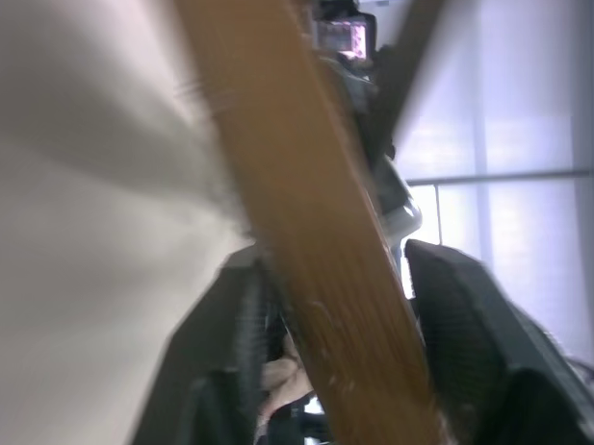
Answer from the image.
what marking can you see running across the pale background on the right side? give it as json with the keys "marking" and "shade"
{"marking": "straight line", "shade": "dark"}
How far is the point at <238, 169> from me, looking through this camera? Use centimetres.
7.9
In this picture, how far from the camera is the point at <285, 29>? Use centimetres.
7.7
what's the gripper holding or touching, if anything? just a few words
a long brown wooden strip
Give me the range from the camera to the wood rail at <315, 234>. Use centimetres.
7.8
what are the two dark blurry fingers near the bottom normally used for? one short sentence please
they're used for gripping and picking up objects.
